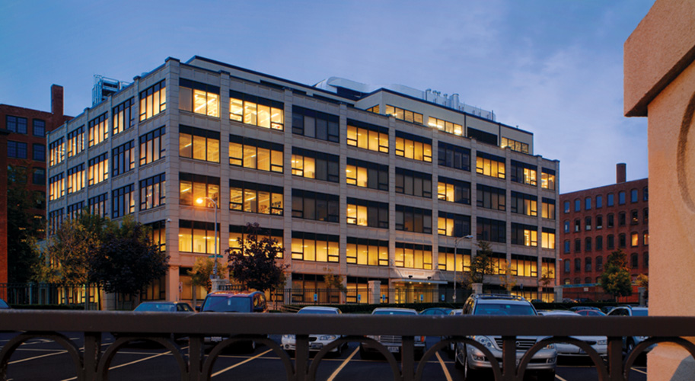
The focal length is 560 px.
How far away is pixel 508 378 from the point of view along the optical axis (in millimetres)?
3129

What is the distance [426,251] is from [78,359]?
196 ft

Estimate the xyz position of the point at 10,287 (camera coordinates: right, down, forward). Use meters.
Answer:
(-23.26, 6.69, 38.53)

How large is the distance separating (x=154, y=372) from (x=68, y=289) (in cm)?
5150

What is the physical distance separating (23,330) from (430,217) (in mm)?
60817

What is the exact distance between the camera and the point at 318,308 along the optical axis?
20594mm

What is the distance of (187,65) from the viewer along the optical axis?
4716 centimetres

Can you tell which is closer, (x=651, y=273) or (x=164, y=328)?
(x=164, y=328)

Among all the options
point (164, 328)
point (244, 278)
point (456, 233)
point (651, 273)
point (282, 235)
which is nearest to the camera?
point (164, 328)

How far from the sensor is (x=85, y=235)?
4538cm

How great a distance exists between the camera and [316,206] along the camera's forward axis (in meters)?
54.2

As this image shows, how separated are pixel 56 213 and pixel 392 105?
1591 inches

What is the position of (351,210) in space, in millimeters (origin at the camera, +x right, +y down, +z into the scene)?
(386, 2047, 56688)

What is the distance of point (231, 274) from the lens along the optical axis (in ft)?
142

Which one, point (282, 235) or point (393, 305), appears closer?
point (393, 305)

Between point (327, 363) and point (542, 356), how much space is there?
5.12 meters

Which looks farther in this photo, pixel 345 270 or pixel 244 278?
pixel 345 270

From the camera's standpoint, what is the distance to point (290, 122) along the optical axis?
52906 millimetres

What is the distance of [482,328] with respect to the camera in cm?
303

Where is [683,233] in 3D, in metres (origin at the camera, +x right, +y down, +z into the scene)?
(1.95, 0.25, 3.23)

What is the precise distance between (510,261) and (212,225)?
38.8m

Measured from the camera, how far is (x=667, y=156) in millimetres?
3426

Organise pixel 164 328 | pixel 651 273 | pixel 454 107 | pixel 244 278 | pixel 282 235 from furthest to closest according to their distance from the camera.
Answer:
pixel 454 107 → pixel 282 235 → pixel 244 278 → pixel 651 273 → pixel 164 328
